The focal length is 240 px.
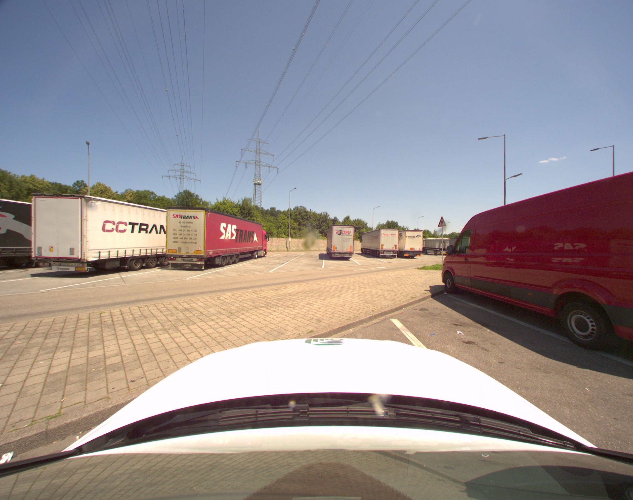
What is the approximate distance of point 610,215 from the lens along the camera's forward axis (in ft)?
10.8

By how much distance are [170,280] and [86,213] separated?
200 inches

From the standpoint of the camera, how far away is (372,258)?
30717 mm

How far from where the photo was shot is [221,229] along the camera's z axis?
56.6ft

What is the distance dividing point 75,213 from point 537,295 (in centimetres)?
1748

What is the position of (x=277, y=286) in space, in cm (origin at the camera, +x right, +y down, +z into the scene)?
(-154, 132, 832)

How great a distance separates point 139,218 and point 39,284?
5.80m

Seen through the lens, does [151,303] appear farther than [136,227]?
No

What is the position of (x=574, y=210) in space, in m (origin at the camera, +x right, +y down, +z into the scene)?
(4.08, -0.61, 3.82)

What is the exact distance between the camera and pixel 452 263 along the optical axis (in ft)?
25.8

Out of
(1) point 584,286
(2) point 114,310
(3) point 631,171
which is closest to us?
(3) point 631,171

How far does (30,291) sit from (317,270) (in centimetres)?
1301

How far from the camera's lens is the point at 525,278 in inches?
184

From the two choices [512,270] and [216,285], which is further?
[216,285]

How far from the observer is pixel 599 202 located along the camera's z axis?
3.44m

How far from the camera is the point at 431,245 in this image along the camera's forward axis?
48069mm

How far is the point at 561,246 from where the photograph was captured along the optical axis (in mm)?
3969

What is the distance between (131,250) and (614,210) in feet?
62.1

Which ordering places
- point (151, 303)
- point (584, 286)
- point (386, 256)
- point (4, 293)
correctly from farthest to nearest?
point (386, 256), point (4, 293), point (151, 303), point (584, 286)

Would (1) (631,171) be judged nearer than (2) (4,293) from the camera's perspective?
Yes

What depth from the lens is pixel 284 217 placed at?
52894 millimetres

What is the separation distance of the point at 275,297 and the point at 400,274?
8.11 m

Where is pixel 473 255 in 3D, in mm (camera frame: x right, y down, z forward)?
(4238, 184, 6598)
